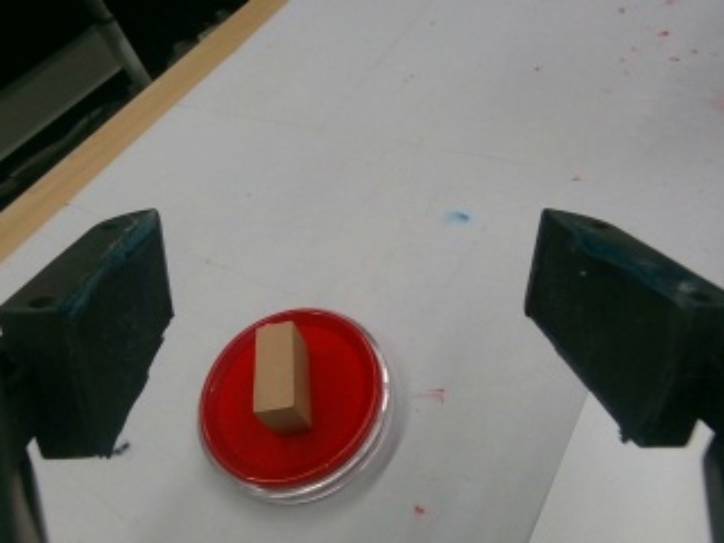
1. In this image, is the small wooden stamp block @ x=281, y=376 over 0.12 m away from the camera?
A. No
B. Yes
B. Yes
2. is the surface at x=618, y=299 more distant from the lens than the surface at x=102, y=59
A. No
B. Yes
A. No
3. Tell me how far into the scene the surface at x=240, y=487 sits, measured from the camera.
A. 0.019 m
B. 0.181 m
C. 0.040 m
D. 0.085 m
B. 0.181 m
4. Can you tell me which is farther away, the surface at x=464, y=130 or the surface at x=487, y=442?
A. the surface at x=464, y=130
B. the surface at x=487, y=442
A. the surface at x=464, y=130
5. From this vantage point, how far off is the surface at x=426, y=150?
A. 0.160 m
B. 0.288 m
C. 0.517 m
B. 0.288 m
